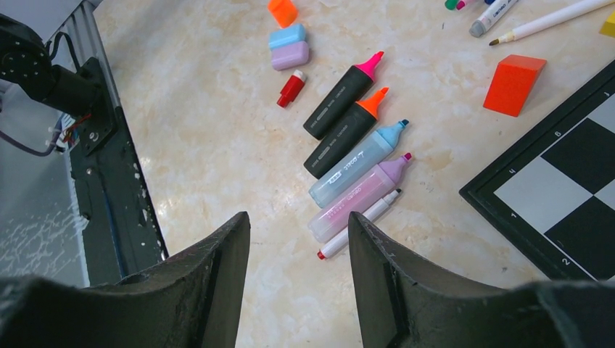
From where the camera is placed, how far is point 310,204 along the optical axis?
0.29 metres

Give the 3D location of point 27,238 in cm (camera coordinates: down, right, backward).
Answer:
(9.5, -42.9, -47.5)

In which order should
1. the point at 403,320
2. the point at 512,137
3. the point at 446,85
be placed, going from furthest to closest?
the point at 446,85, the point at 512,137, the point at 403,320

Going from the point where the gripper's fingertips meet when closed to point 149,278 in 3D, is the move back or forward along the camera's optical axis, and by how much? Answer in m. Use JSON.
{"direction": "back", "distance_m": 0.076}

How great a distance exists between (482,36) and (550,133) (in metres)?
0.11

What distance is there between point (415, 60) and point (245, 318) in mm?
278

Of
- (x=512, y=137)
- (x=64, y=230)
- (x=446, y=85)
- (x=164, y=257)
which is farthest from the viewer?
(x=64, y=230)

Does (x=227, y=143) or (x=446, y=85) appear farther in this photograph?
(x=227, y=143)

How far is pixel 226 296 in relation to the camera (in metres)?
0.10

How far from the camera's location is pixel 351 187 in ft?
0.85

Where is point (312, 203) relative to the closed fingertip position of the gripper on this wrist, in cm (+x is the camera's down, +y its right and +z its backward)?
(0.4, 0.9, -13.7)

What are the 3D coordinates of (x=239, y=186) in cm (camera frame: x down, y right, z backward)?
(1.1, -7.1, -32.9)

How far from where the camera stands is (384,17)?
1.009 feet

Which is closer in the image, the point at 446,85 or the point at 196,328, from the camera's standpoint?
the point at 196,328

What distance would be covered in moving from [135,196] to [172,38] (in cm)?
24.2

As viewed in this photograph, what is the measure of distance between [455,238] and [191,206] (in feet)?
0.89

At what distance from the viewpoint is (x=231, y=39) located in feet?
1.32

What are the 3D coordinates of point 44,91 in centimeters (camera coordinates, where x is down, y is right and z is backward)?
(-11.7, -36.4, -42.9)

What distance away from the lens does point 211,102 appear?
38.6 centimetres

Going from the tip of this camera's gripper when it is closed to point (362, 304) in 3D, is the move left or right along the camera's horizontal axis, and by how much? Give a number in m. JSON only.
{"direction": "right", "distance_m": 0.024}

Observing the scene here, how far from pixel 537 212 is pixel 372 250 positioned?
0.503ft

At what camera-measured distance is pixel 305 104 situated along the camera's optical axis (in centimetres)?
32.0

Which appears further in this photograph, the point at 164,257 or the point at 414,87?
the point at 164,257

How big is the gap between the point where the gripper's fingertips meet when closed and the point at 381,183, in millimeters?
118

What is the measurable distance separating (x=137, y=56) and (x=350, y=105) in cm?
39.6

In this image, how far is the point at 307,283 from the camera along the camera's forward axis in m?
0.27

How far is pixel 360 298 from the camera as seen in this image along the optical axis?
4.62 inches
